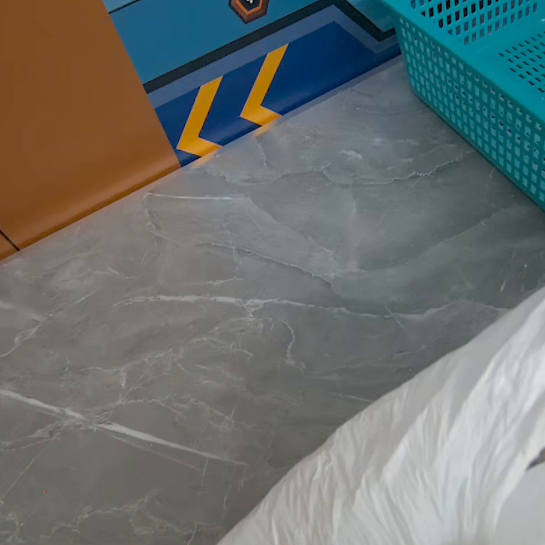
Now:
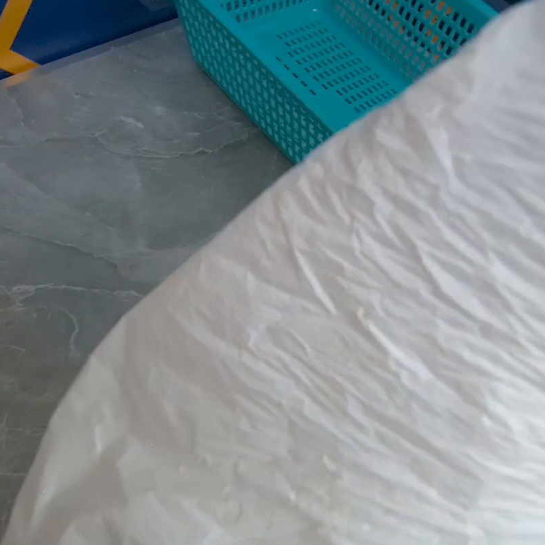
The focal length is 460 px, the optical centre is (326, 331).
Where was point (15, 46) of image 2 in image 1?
[264, 101]
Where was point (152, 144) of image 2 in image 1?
[369, 173]
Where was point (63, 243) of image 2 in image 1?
[288, 264]
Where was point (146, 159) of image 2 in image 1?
[363, 186]
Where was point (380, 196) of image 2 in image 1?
moved
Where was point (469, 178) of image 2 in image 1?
moved
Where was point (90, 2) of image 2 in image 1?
[325, 54]
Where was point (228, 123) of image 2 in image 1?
[442, 146]
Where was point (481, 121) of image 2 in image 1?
moved
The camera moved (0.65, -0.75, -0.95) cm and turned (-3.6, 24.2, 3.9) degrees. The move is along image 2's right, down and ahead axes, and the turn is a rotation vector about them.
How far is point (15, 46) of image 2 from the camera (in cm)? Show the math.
In image 1: (264, 101)
Lens distortion: small, but non-square pixels can throw off triangulation
Depth by eye ≈ 46.3 cm
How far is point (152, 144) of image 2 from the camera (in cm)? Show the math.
In image 1: (369, 173)
Lens distortion: small, but non-square pixels can throw off triangulation
Depth by eye ≈ 44.4 cm
